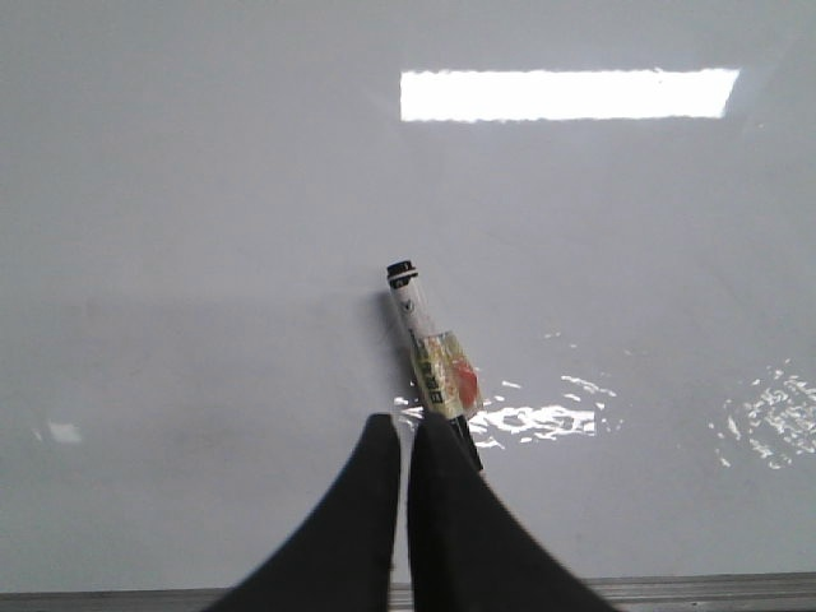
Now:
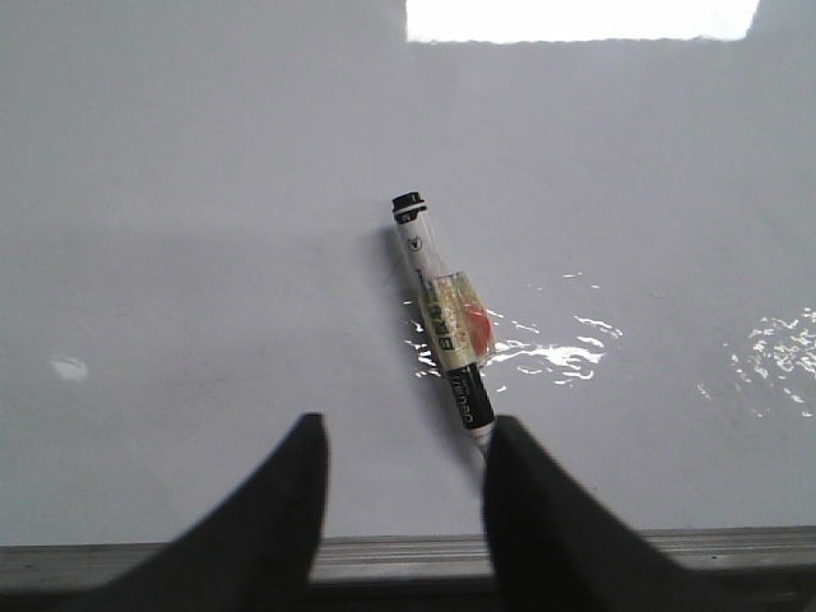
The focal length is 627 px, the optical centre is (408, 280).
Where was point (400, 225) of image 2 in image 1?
[394, 289]
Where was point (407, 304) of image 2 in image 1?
[400, 361]
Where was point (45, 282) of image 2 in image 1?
[65, 342]
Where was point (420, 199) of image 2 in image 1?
[411, 267]
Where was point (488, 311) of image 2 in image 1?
[476, 368]
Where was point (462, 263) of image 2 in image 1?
[451, 323]
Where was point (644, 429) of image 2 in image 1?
[623, 480]
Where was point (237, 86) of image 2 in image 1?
[247, 163]
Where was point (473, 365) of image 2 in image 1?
[462, 417]
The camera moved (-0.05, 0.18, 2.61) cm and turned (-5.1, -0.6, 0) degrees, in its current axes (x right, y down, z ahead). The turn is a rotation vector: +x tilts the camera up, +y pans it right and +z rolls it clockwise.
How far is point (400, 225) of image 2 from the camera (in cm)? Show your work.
In image 1: (394, 289)
Lens distortion: small
Without the rotation = (394, 289) rotated by (5.1, 0.6, 0) degrees = (401, 233)
Disparity in y = 233 - 225 = 8 px, too small to triangulate
Estimated depth ≈ 27.4 cm
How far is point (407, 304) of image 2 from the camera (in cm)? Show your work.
In image 1: (400, 361)
Lens distortion: small
Without the rotation = (400, 361) rotated by (5.1, 0.6, 0) degrees = (407, 305)
Disparity in y = 305 - 304 = 1 px, too small to triangulate
Estimated depth ≈ 29.8 cm
